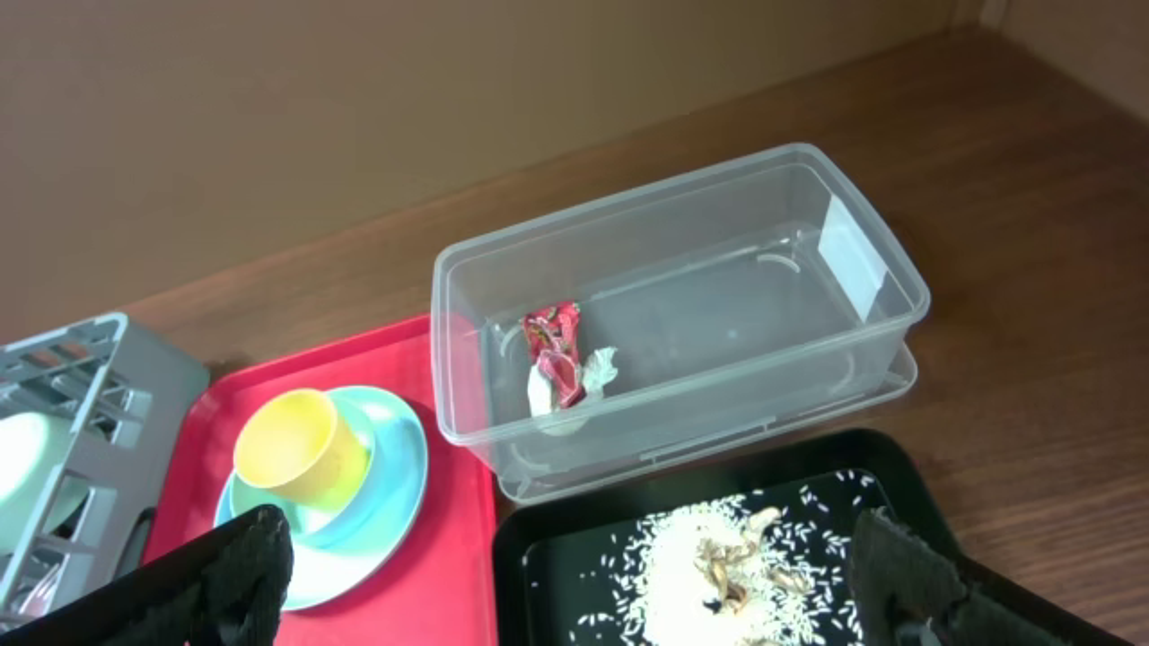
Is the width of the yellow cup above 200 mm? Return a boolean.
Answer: false
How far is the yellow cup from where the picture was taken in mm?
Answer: about 410 mm
